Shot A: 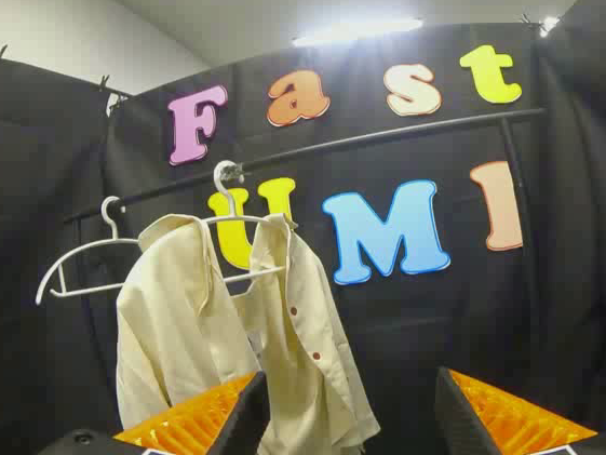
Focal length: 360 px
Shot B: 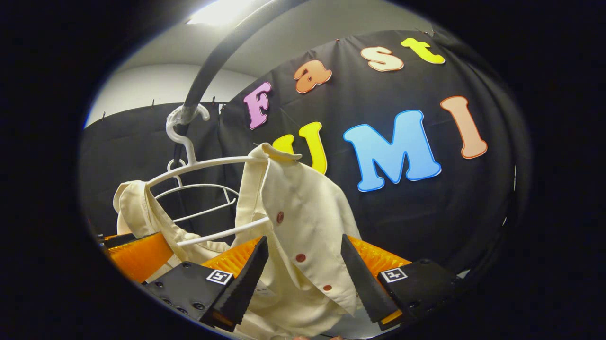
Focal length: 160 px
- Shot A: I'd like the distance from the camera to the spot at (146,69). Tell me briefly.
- It's about 2.28 meters away.
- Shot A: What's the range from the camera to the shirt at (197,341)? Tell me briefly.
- Roughly 0.40 meters.
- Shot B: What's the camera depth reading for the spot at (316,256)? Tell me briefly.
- It's about 0.20 meters away.
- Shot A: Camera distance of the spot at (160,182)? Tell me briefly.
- Estimated at 1.29 meters.
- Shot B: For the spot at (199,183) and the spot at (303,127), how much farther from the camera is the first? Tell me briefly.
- Around 0.30 meters deeper.
